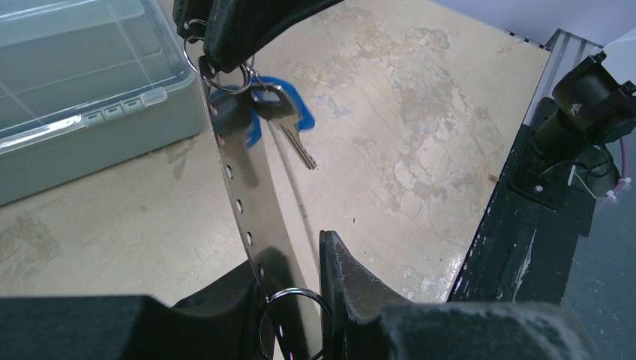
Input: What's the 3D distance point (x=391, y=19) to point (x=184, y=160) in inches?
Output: 17.9 inches
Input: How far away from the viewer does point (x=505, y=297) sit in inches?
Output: 14.7 inches
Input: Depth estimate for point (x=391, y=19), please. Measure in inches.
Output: 23.9 inches
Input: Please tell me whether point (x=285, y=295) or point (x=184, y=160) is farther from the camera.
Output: point (x=184, y=160)
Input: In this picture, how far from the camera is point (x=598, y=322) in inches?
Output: 14.3 inches
